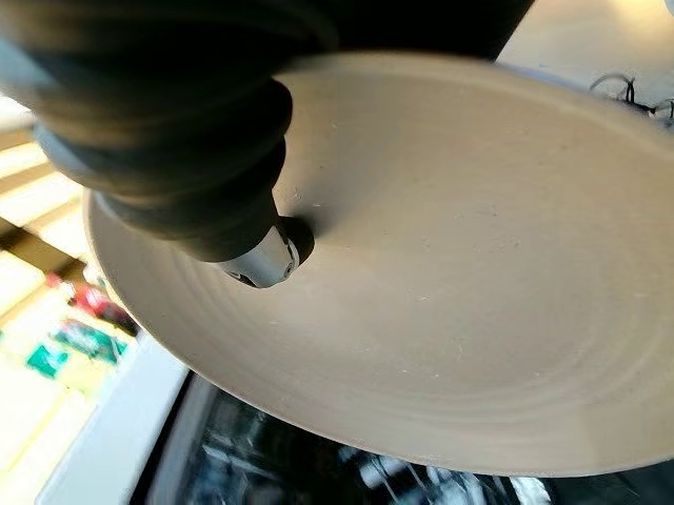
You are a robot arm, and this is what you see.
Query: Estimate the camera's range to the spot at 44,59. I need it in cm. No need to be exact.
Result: 4 centimetres
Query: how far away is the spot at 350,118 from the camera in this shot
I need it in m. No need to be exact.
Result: 0.08 metres
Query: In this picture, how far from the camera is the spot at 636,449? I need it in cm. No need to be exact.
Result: 12 centimetres
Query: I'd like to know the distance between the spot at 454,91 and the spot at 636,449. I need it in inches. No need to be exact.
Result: 6 inches
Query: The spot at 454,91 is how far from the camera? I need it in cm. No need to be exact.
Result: 6 centimetres
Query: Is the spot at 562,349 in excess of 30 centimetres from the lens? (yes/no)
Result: No
